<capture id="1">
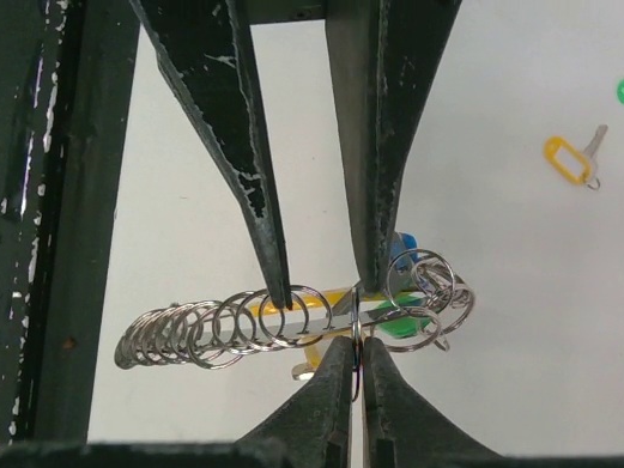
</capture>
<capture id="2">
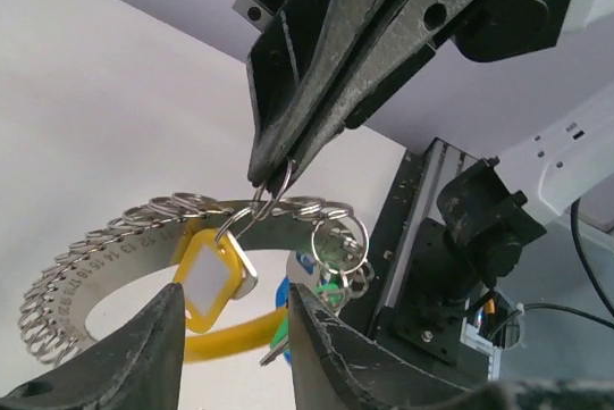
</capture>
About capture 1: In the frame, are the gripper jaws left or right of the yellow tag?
Left
